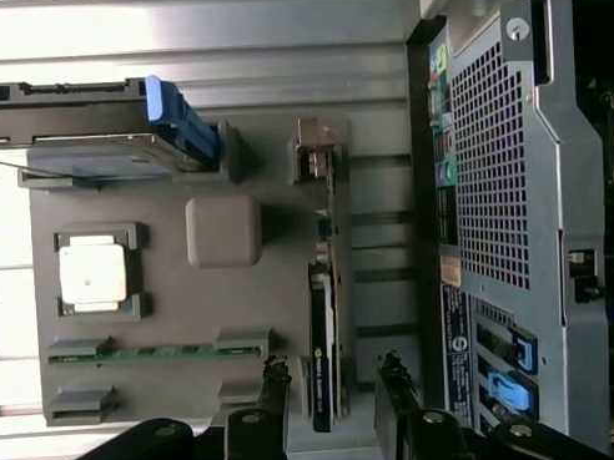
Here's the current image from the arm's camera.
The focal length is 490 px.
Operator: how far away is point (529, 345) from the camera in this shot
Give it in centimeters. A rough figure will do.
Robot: ~20 centimeters
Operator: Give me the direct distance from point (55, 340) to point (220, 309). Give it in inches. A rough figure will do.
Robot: ~4 inches
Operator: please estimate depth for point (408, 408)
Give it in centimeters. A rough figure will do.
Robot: ~12 centimeters
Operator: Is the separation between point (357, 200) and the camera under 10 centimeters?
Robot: No
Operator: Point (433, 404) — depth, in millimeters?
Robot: ~334 millimeters
